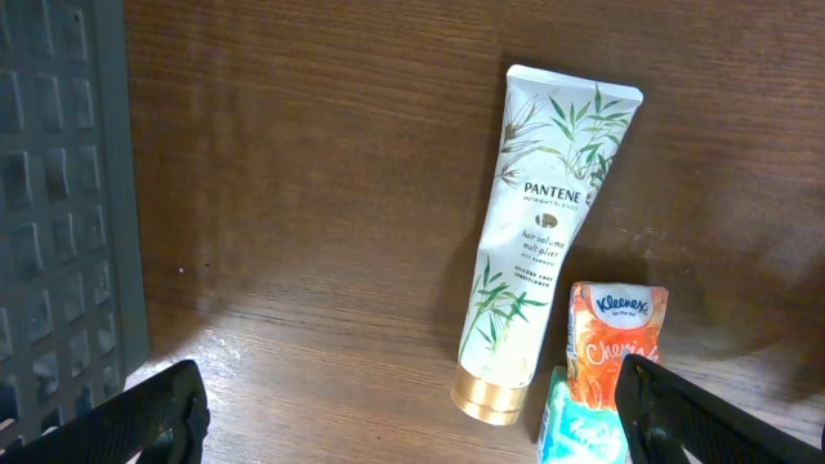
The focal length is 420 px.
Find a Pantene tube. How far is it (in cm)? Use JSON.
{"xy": [569, 114], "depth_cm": 23.4}
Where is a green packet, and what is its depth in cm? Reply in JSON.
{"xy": [583, 433], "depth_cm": 27.2}
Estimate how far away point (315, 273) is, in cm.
30.2
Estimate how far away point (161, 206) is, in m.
0.30
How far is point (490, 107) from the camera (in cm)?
25.8
